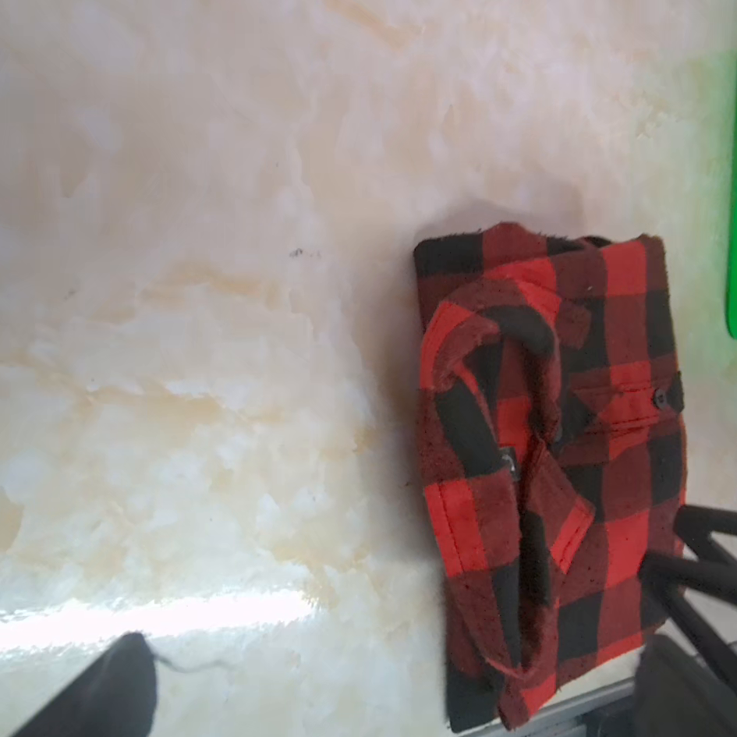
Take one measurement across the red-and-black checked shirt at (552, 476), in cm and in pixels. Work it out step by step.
Actual size ≈ 24.1 cm
Edges: (541, 235), (562, 684)
Size in the image = √((562 − 541)² + (684 − 235)²) = 449 px
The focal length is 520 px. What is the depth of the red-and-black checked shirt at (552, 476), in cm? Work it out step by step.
Distance from the camera = focal length × actual size / size in the image = 520 × 24.1 / 449 = 27.9 cm
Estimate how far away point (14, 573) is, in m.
0.179
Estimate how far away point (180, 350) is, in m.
0.212
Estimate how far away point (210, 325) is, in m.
0.219
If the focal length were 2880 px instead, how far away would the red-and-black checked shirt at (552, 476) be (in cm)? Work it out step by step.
Distance from the camera = focal length × actual size / size in the image = 2880 × 24.1 / 449 = 154.6 cm
